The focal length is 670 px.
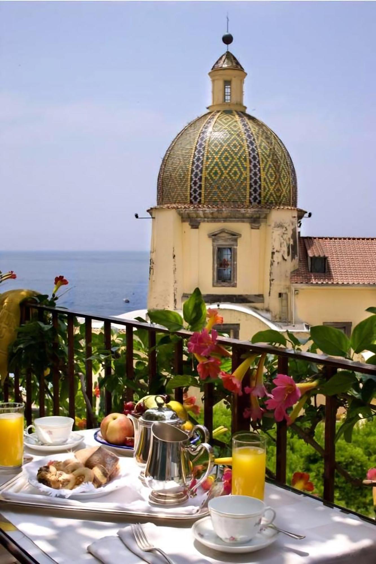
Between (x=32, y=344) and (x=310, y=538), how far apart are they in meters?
2.22

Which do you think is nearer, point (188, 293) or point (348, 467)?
point (348, 467)

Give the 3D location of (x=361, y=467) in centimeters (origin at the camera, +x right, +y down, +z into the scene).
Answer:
(283, 304, 1095)

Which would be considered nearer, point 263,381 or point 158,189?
point 263,381

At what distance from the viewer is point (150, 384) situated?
101 inches

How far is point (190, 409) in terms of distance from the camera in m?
2.31

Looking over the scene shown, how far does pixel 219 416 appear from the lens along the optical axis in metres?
13.7

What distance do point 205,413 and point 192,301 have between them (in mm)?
406

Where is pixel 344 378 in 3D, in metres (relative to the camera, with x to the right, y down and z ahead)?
(0.42, 0.26, 1.81)

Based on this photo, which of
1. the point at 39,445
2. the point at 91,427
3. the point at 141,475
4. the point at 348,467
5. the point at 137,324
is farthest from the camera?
the point at 348,467

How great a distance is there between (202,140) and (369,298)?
801 cm

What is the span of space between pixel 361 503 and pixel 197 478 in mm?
8534

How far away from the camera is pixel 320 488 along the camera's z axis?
9.47 meters

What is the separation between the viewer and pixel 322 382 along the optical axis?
1.91 metres

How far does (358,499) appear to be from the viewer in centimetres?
946

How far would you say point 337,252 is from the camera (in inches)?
948

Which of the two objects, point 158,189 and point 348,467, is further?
point 158,189

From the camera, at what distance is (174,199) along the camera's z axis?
2361 cm

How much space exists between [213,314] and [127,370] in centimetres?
73

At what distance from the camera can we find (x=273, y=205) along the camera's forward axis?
23391 mm

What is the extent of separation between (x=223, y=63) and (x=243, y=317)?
10.1 m

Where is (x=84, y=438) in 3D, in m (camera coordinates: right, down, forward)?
(-0.33, 0.50, 2.14)

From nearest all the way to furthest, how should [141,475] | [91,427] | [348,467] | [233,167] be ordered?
[141,475], [91,427], [348,467], [233,167]
